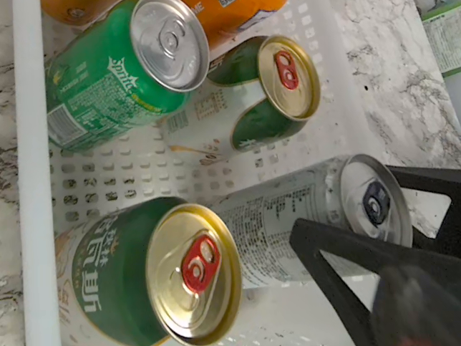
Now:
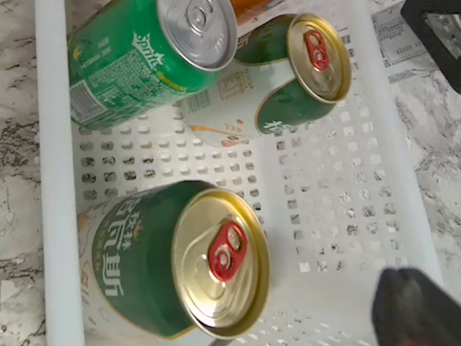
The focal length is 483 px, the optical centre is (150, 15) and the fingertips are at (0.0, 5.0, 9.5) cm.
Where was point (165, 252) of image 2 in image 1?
[139, 265]
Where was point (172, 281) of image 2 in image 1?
[146, 293]
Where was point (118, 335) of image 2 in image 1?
out of view
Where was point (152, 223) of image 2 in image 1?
[128, 238]
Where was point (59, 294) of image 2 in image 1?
[37, 308]
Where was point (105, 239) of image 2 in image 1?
[84, 257]
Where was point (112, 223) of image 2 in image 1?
[90, 241]
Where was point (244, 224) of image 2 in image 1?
[216, 237]
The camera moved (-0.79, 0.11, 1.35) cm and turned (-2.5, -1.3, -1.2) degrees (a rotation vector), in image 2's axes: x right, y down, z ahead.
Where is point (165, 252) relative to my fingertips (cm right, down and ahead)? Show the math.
Match in image 1: (139, 265)
Lens distortion: small
Without the rotation = (139, 265) rotated by (2.5, 1.3, 1.2) degrees = (145, 239)
Parallax in x = 145 - 165 = -20 px
Pixels from centre = 145 - 150 = -5 px
Depth = (focal length * move right - pixels from centre * move ahead) / parallax = (483 * (-0.79) - (-5) * 1.35) / (-20) = (-381.57 - (-6.75)) / (-20) = -374.82 / (-20) = 18.7 cm
Right of the camera ~ 0.5 cm
Down from the camera ~ 8.6 cm
From the fingertips = (right, down, depth) - fingertips = (0.5, 8.6, 18.7) - (0.0, 5.0, 9.5) = (0.5, 3.6, 9.2) cm
Would closing now pinch that exact spot? no
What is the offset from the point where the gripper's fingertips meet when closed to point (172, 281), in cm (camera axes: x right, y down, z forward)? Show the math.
Match in image 1: (146, 293)
Lens distortion: small
Without the rotation = (146, 293) rotated by (2.5, 1.3, 1.2) degrees = (151, 266)
Parallax in x = 151 - 172 = -21 px
Pixels from centre = 151 - 150 = 1 px
Depth = (focal length * move right - pixels from centre * move ahead) / parallax = (483 * (-0.79) - 1 * 1.35) / (-21) = (-381.57 - 1.35) / (-21) = -382.92 / (-21) = 18.2 cm
Right of the camera ~ 0.8 cm
Down from the camera ~ 9.4 cm
From the fingertips = (right, down, depth) - fingertips = (0.8, 9.4, 18.2) - (0.0, 5.0, 9.5) = (0.8, 4.4, 8.7) cm
Would closing now pinch that exact spot? no
